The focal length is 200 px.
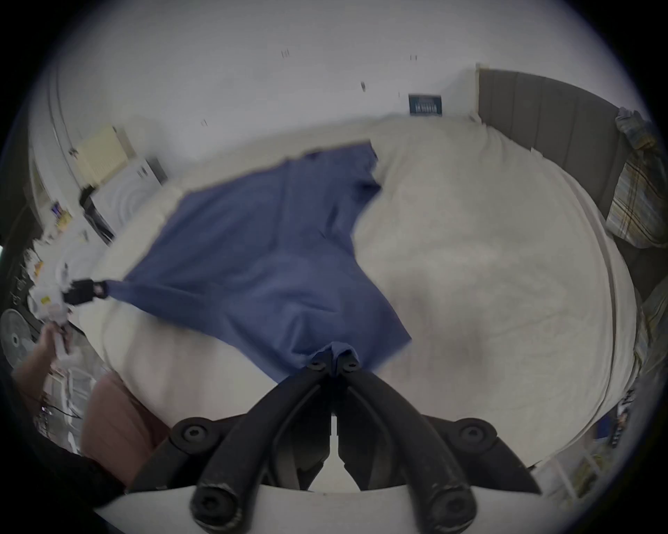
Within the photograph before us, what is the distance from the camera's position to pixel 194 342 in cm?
20.9

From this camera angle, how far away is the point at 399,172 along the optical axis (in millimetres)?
329

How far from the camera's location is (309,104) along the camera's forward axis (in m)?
0.800

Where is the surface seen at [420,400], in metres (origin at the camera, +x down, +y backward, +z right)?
(0.114, -0.134, 0.074)

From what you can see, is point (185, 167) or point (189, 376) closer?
point (189, 376)

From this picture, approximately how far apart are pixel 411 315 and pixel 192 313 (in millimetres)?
266

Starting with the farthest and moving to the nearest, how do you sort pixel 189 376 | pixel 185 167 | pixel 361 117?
pixel 185 167 > pixel 361 117 > pixel 189 376

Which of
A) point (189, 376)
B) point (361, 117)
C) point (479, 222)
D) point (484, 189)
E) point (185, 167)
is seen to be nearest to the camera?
point (189, 376)

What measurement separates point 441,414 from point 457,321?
0.089m

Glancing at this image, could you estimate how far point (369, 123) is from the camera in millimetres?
640

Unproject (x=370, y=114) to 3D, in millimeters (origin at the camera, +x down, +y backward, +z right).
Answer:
(-789, -812, 190)

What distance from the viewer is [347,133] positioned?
0.577 m

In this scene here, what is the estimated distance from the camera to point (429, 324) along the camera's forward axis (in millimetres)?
170

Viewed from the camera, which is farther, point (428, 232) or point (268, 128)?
point (268, 128)

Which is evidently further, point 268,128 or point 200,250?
point 268,128

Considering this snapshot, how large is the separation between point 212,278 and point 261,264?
8.1 centimetres

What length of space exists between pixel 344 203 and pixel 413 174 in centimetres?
15.4

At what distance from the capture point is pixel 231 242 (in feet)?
0.909

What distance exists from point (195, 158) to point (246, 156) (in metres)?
0.844

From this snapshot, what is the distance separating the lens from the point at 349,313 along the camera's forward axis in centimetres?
18.4

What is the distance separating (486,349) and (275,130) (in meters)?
1.252

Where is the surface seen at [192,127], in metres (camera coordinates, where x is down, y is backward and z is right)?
(-0.929, -0.868, -0.941)

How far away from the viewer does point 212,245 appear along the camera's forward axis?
0.927 ft
